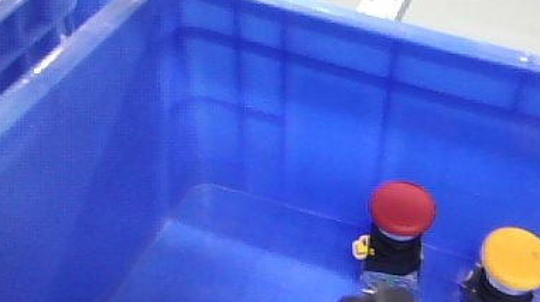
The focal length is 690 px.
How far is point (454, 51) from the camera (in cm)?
35.4
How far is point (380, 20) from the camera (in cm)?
36.3
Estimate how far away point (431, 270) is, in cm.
44.3
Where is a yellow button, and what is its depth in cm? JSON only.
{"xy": [516, 258], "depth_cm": 36.1}
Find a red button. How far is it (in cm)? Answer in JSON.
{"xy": [403, 209], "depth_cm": 38.2}
